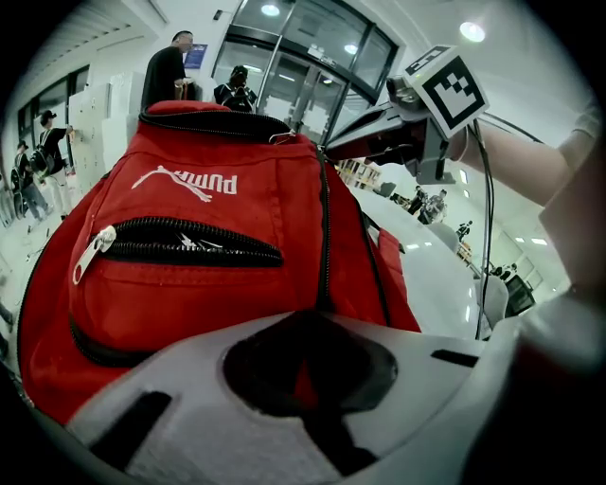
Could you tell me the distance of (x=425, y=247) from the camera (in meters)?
0.392

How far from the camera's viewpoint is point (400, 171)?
405.4cm

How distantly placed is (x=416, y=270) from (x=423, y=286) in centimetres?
4.3

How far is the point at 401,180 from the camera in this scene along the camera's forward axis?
438.9 centimetres

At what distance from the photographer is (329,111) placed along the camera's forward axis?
98.55 inches

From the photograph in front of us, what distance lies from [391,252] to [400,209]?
0.584m

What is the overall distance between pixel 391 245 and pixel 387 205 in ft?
1.553

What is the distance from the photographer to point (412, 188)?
492.9 centimetres

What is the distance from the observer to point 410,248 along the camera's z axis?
33.2 cm

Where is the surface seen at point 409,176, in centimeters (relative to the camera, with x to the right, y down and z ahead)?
(405.5, -244.9, 438.5)

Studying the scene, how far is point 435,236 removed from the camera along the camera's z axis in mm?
588

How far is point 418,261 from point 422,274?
0.043m

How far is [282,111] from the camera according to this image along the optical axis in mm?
2240

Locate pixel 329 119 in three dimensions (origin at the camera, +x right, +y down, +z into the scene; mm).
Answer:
(633, -2775, 2649)

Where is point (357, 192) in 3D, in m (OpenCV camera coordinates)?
(0.242, -0.213, 0.585)

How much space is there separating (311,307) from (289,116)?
3440 millimetres

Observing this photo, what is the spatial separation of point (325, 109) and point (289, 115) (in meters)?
0.848

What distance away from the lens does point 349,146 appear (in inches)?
6.12
